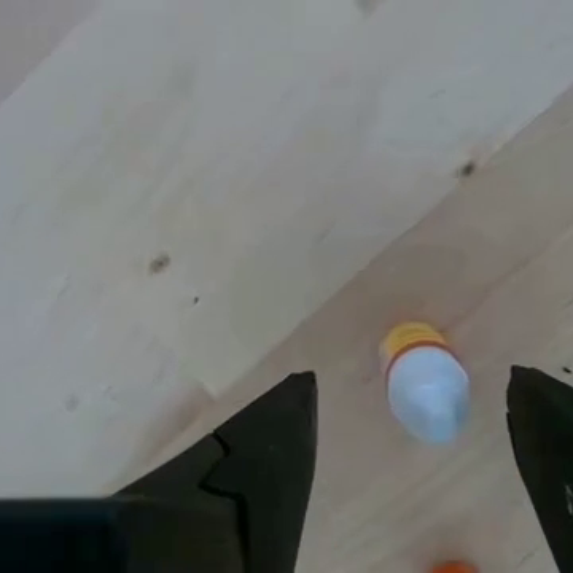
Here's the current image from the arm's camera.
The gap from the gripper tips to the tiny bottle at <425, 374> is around 0.8 cm.
